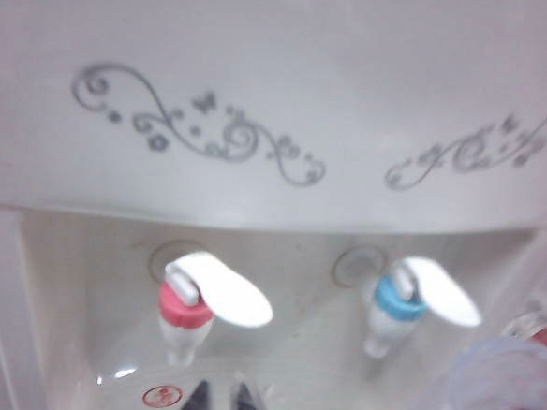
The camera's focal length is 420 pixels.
If the arm must grab whichever item is horizontally nearer the left edge of the image, which does it take, the blue-collared tap at (393, 310) or the vertical switch at (227, 291)?
Answer:
The vertical switch.
Viewed in portrait after a clockwise quarter-turn, does the blue-collared tap at (393, 310) lie toward the bottom or top?
Answer:
Bottom.
